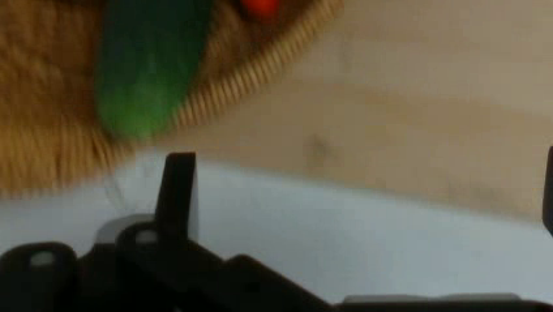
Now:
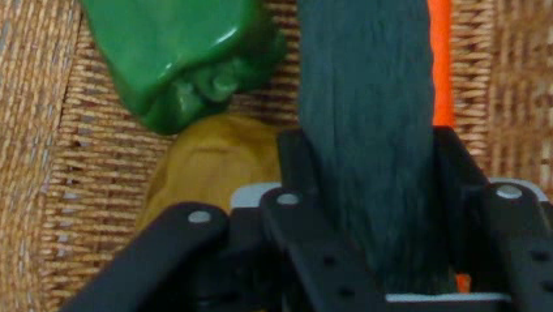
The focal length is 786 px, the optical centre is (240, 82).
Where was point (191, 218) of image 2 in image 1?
on the gripper
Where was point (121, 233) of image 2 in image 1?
out of view
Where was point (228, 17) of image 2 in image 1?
out of view
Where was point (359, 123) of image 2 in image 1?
out of view
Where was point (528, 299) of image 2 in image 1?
on the gripper
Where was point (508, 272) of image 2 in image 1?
on the gripper
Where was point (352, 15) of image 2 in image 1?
out of view
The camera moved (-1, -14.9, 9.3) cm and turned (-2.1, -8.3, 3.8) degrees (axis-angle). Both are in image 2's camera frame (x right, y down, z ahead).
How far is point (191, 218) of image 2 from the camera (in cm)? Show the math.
Same point in image 1: it moves with the camera, so can't triangulate
Estimated depth ~ 14.3 cm
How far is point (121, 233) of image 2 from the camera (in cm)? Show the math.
Same point in image 1: out of view, so can't triangulate
Estimated depth ~ 31.1 cm
